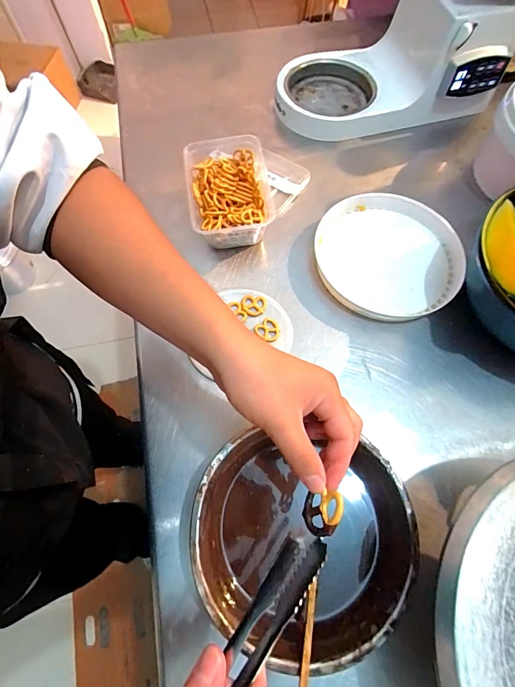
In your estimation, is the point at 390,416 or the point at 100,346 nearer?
the point at 390,416

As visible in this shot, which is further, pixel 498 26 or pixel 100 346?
pixel 100 346

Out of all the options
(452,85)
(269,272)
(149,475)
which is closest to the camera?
(149,475)

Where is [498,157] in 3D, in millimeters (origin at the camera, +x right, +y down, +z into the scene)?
(355, -273, 512)

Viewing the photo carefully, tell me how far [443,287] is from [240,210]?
0.308m

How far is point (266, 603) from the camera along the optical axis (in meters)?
0.221

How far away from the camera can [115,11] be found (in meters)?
1.674

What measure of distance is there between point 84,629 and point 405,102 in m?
1.532

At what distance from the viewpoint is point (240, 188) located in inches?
20.37

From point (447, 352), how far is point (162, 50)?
2.637 feet

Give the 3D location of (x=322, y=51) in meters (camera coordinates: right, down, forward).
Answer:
(0.126, -0.565, 0.673)

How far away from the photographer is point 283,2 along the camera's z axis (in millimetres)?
2058

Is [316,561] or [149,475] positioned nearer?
[316,561]

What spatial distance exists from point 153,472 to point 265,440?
0.459ft

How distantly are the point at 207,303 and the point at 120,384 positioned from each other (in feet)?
3.721

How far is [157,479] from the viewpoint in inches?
15.74

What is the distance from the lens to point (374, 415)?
42.6cm

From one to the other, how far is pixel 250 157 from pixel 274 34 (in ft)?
1.373

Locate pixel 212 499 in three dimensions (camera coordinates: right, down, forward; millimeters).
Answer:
(-43, 150, 334)

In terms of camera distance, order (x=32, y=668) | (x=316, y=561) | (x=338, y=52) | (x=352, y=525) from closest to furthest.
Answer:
(x=316, y=561) < (x=352, y=525) < (x=338, y=52) < (x=32, y=668)

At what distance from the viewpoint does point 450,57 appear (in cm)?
54.9

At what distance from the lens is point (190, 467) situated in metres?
0.409

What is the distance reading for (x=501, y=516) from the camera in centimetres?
26.0
